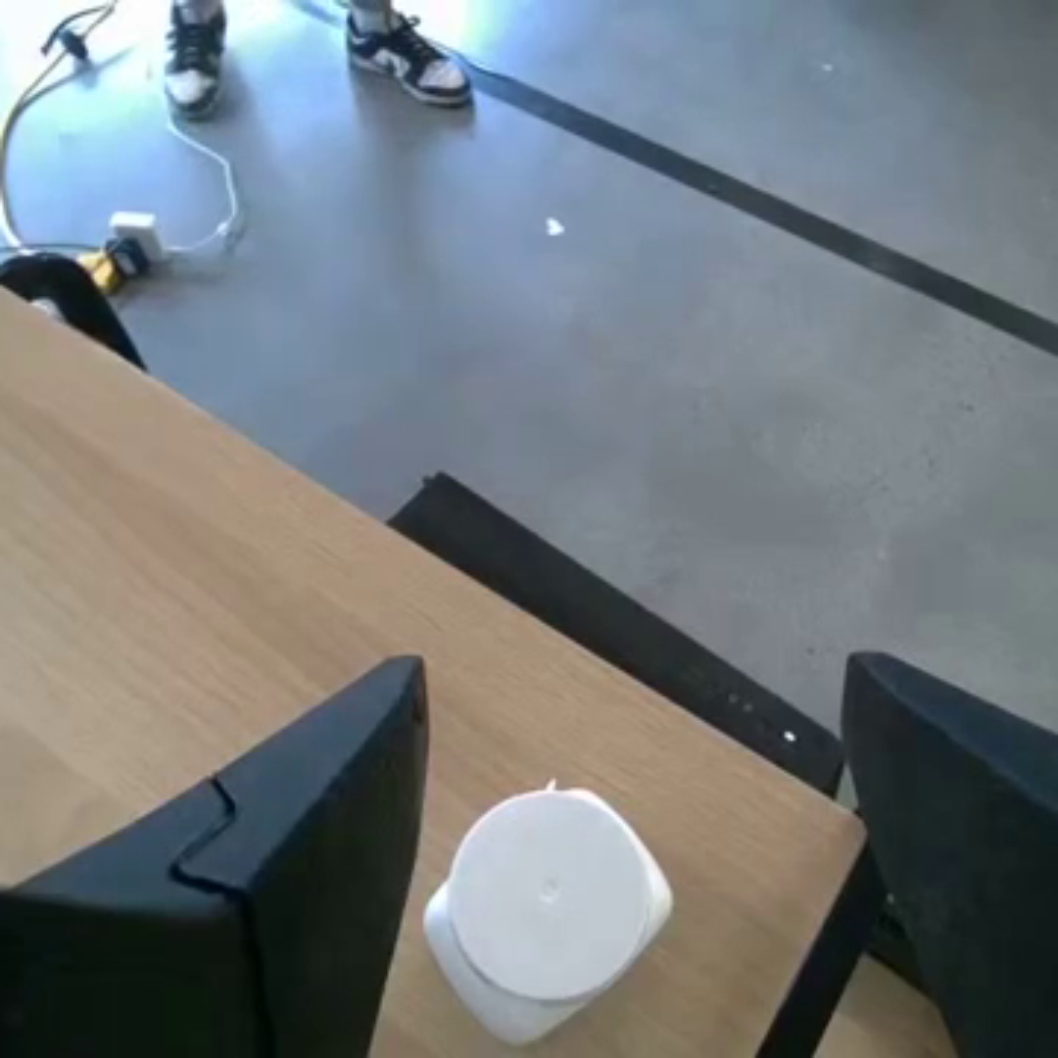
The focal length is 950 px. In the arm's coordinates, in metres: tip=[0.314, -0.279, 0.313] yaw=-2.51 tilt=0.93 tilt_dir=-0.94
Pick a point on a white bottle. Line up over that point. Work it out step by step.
White bottle: at (551, 906)
Going straight down, the gripper lands at: (619, 873)
Gap right in the image ≈ -0.013 m
Gap up in the image ≈ -0.006 m
Image right, in the arm's axes = (cos(yaw), sin(yaw)) = (cos(-2.51), sin(-2.51)) = (-0.807, -0.590)
Image up, in the arm's axes = (-sin(yaw), cos(yaw)) = (0.590, -0.807)
Move = gap right × image right + gap up × image up = -0.013 × (-0.807, -0.590) + (-0.006) × (0.590, -0.807) = (0.007, 0.013) m
Target = tip + move = (0.314, -0.279) + (0.007, 0.013) = (0.321, -0.266) m
Length of the move = √(0.007² + 0.013²) = 0.015 m
Lined up to begin with (within 0.02 m)? 0.015 < 0.02, so yes
